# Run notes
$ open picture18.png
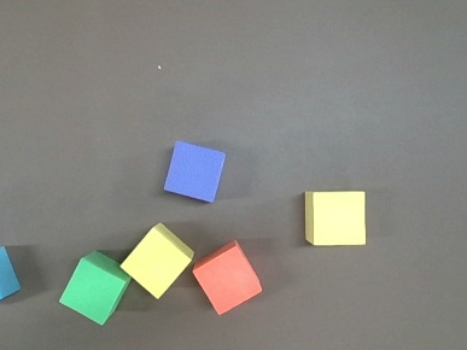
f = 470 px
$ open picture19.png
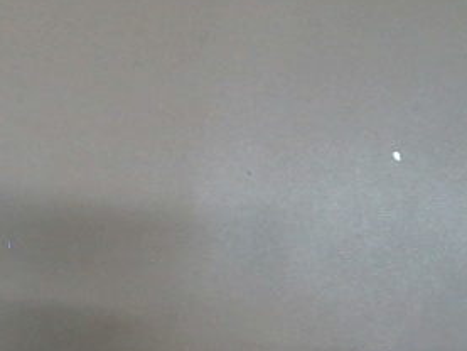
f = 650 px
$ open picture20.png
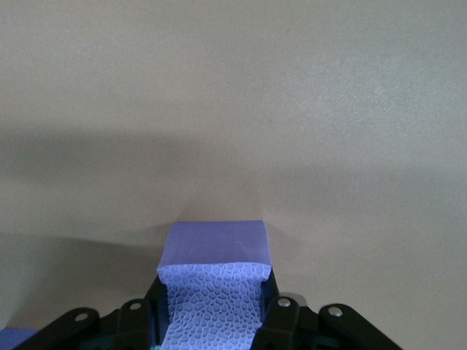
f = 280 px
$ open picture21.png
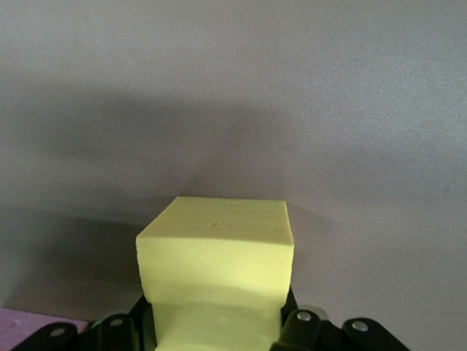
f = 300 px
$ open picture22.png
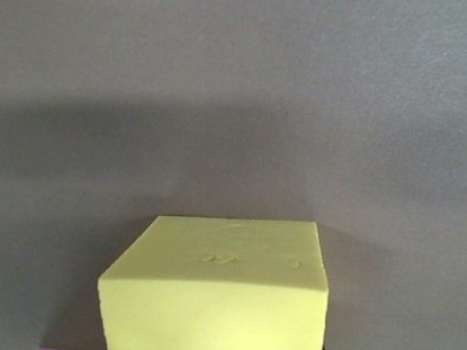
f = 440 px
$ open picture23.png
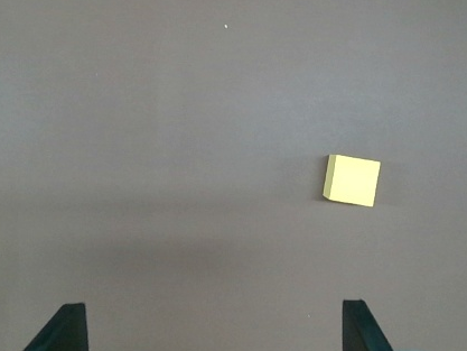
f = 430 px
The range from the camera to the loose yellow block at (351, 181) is 58.4 centimeters.
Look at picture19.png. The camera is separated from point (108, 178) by 34.2 centimeters.
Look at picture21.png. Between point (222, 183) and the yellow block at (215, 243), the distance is 6.4 centimeters.
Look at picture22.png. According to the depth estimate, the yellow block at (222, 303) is 11.3 centimeters from the camera.
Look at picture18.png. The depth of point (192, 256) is 56.6 centimeters.
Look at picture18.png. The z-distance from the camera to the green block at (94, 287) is 54.3 centimeters.
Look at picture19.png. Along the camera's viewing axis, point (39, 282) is 33.7 centimeters out.
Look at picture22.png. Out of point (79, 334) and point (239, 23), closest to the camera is point (239, 23).
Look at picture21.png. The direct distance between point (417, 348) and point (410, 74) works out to 16.3 centimeters.
